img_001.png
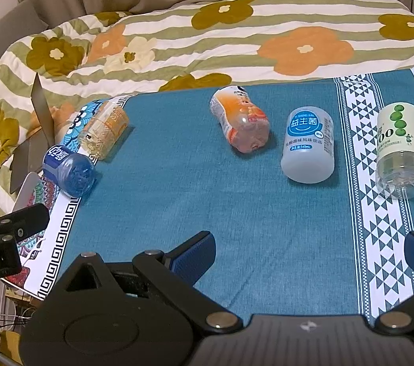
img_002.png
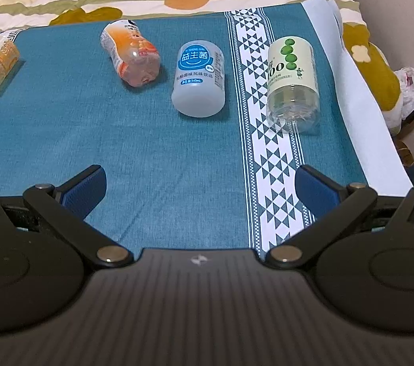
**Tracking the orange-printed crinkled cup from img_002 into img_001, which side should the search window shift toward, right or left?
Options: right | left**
right

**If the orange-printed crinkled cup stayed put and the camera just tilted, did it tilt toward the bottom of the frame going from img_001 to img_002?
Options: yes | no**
yes

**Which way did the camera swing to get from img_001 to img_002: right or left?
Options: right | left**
right

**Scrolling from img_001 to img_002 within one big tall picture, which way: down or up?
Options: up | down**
down

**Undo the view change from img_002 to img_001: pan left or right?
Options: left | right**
right

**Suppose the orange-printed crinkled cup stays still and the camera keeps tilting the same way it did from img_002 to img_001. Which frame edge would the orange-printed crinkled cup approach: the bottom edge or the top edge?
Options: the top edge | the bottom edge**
the bottom edge

